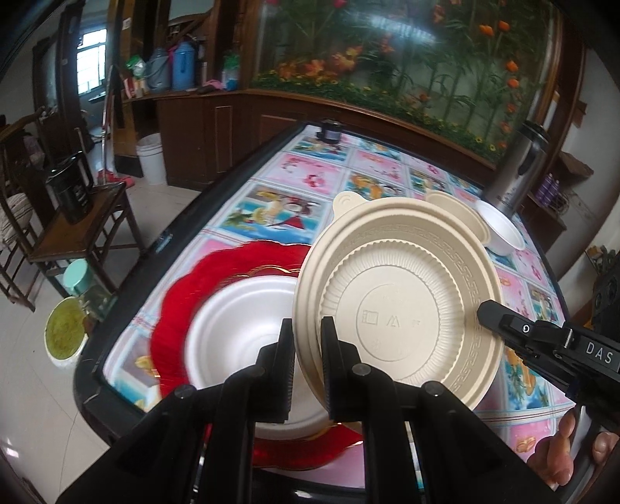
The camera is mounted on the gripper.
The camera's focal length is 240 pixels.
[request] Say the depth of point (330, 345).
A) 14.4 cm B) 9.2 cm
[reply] B) 9.2 cm
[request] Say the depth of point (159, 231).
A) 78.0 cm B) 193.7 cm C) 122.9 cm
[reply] C) 122.9 cm
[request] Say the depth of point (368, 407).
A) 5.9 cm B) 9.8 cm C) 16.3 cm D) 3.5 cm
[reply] A) 5.9 cm
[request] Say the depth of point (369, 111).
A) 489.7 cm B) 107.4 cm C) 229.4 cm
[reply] B) 107.4 cm
